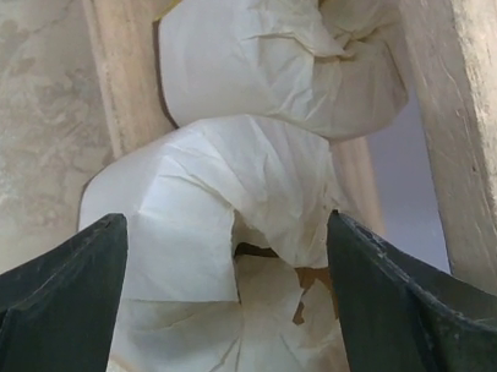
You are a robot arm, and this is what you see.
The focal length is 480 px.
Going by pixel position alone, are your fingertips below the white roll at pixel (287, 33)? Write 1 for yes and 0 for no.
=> 1.
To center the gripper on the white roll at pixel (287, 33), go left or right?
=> Right.
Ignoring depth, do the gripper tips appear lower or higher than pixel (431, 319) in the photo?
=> Higher.
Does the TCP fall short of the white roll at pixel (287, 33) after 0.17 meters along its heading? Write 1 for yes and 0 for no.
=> 0
